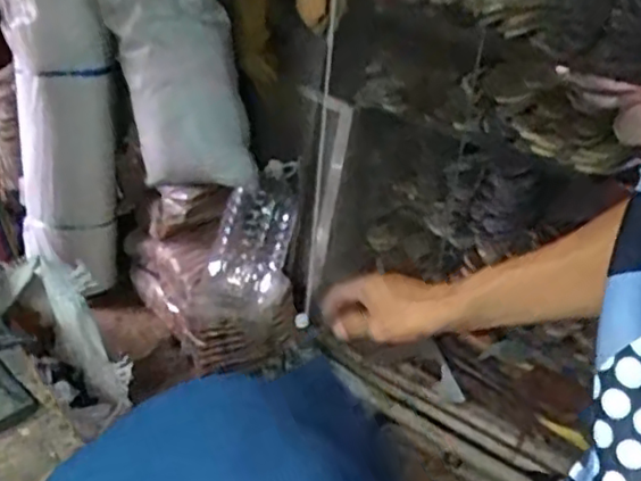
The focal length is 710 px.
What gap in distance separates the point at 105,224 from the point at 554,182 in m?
1.379

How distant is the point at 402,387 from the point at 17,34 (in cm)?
144.2

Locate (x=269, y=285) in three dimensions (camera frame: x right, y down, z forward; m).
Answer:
(-0.137, 0.122, 1.906)

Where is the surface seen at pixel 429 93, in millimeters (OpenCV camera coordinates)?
(254, -346, 1701)

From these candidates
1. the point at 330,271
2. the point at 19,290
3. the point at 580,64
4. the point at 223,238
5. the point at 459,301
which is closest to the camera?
the point at 459,301

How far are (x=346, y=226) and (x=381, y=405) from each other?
0.522 meters

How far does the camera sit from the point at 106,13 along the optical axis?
76.83 inches

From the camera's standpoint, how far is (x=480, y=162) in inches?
66.44

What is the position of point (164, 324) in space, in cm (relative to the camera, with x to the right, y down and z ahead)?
(-48.7, 26.2, 218.6)

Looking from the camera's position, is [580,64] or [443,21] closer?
[580,64]

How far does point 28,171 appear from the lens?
2.117 m

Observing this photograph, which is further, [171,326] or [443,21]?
[171,326]

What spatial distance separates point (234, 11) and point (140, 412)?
1.911m

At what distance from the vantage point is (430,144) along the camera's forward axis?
1824 mm

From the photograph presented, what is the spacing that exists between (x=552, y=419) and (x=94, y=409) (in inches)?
43.46

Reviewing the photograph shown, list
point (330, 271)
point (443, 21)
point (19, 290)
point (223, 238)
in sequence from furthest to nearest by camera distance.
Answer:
point (330, 271)
point (223, 238)
point (443, 21)
point (19, 290)

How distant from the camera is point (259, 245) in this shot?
190.2cm

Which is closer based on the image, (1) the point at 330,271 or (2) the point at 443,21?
(2) the point at 443,21

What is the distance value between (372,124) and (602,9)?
0.708 meters

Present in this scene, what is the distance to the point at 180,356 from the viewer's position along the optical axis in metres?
2.099

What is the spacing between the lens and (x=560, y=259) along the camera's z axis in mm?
560

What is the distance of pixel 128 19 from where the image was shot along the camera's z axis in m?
1.907

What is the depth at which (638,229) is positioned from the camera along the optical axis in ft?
0.995
